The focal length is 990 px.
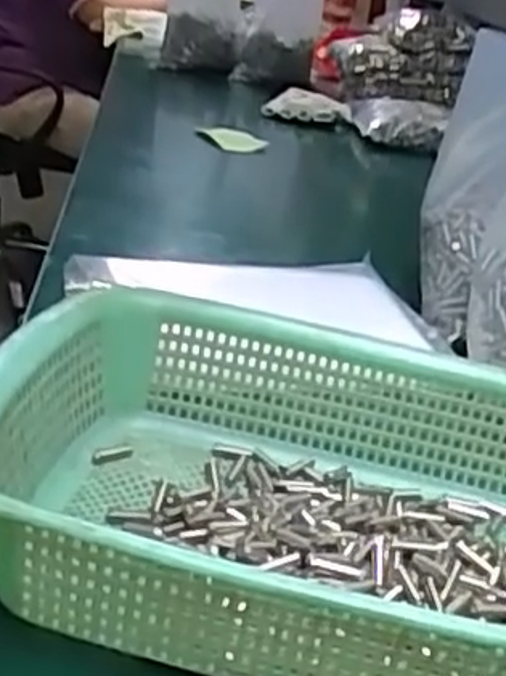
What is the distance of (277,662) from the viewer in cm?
36.0

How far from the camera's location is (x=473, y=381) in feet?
1.690

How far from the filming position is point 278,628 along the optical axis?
349 millimetres

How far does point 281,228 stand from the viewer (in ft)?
4.325

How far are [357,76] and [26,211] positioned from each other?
1313mm

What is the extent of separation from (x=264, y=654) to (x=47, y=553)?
0.087m

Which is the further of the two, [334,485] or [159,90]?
[159,90]

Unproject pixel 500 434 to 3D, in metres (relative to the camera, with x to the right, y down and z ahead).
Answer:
(0.131, 0.051, 0.518)

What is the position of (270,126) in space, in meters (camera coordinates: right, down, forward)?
(0.027, -0.308, 1.459)

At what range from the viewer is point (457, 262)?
2.497ft

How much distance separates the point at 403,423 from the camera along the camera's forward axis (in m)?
0.653

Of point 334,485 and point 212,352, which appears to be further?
point 212,352

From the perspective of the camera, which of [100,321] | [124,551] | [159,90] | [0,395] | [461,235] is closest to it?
[124,551]

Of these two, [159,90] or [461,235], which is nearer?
[461,235]

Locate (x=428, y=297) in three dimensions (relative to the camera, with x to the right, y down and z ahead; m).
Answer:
(0.138, -0.031, 0.773)

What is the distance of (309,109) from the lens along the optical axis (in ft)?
4.663

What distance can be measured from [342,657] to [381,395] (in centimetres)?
31.4

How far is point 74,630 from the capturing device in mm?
373

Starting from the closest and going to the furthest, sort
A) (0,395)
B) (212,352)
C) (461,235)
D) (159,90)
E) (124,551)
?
(124,551), (0,395), (212,352), (461,235), (159,90)

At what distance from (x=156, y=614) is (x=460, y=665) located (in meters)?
0.111

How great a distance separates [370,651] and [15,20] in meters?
2.051

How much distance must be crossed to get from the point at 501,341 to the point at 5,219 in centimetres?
215.5

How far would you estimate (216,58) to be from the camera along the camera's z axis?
166.8cm
